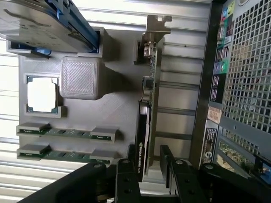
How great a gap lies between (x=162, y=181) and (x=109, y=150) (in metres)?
0.10

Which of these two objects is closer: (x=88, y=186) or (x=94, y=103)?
(x=88, y=186)

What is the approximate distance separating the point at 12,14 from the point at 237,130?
217mm

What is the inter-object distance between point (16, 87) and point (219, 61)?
30.6 centimetres

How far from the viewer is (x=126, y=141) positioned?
25.9 centimetres

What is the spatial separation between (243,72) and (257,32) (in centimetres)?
3.6

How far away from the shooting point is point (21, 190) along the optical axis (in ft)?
0.93

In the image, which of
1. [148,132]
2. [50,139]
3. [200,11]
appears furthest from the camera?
[50,139]

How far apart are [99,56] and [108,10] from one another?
0.09 meters

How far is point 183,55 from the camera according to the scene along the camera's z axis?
0.25 m

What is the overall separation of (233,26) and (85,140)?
251mm

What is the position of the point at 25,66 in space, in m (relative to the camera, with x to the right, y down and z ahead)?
(-0.168, -0.056, 0.254)

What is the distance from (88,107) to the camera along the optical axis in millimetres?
257

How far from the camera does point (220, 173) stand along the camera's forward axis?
0.09 meters

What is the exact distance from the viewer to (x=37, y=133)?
239 millimetres

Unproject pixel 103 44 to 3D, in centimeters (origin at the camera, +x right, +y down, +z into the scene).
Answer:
(-4.0, -7.6, 21.2)

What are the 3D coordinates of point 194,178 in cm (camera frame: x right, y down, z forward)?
(3.0, 3.9, 8.5)

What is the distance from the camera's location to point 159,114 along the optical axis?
26.0cm

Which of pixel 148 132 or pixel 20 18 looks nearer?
pixel 20 18

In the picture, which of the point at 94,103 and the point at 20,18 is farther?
the point at 94,103

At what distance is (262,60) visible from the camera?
139 millimetres

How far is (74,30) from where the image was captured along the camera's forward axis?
0.15m

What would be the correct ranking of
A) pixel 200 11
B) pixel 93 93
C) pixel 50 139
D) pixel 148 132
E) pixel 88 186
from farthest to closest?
pixel 50 139
pixel 200 11
pixel 148 132
pixel 93 93
pixel 88 186
